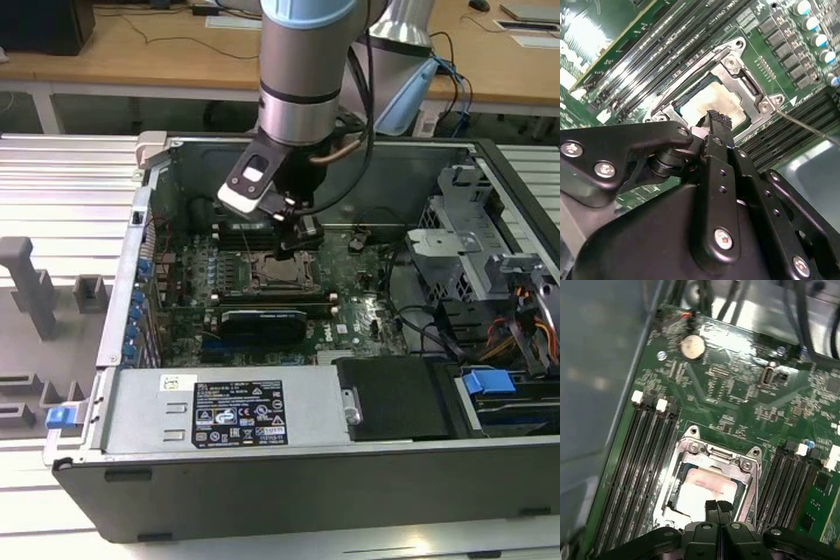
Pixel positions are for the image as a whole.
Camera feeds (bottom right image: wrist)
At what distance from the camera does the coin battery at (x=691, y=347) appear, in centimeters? 19.2 cm from the camera.
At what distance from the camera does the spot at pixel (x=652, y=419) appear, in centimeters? 19.6 cm from the camera.
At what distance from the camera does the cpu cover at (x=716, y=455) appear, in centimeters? 19.1 cm from the camera.
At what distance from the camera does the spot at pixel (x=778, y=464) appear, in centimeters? 19.1 cm from the camera.
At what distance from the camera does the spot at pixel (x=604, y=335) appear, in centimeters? 13.9 cm from the camera.
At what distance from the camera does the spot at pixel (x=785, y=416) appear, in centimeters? 19.4 cm from the camera.
